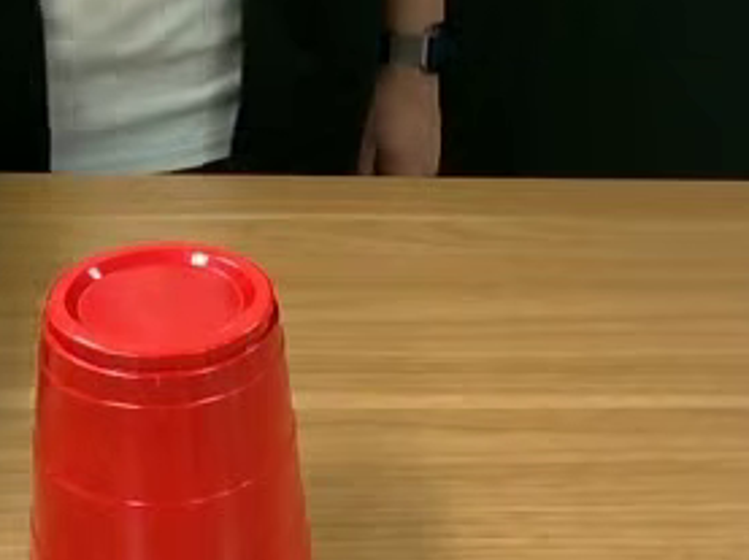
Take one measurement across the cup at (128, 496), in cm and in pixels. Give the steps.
Actual span ≈ 7.5 cm
Edge pixels: (33, 496), (304, 496)
Span in pixels = 304 - 33 = 271 px
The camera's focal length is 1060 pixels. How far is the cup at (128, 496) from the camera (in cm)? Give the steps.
Depth = focal length * actual span / span in pixels = 1060 * 7.5 / 271 = 29.3 cm
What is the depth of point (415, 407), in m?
0.430
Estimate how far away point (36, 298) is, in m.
0.507
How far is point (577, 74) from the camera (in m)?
0.965
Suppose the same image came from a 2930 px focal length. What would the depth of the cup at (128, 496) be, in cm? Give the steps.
Depth = focal length * actual span / span in pixels = 2930 * 7.5 / 271 = 81.1 cm
